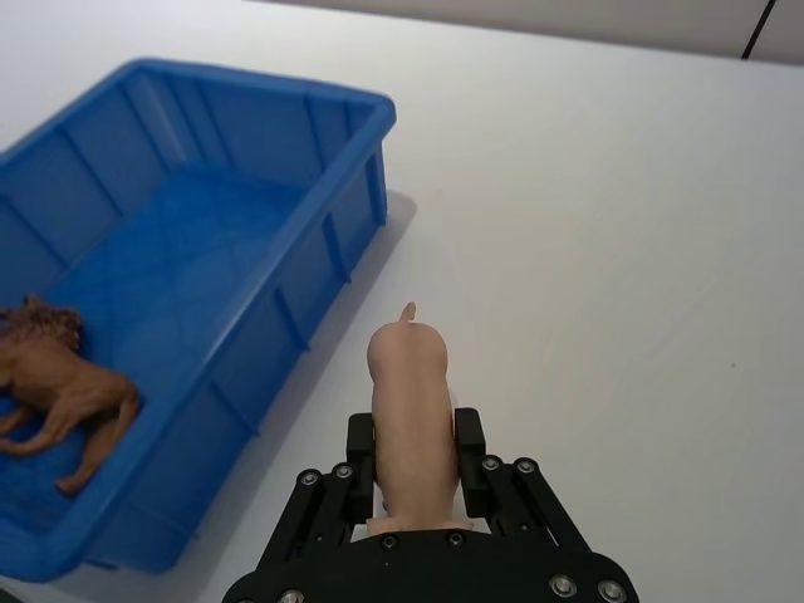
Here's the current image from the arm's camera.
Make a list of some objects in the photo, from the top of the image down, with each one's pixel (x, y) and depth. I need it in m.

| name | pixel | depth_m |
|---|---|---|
| blue plastic bin | [201, 222] | 0.310 |
| brown toy lion | [42, 368] | 0.220 |

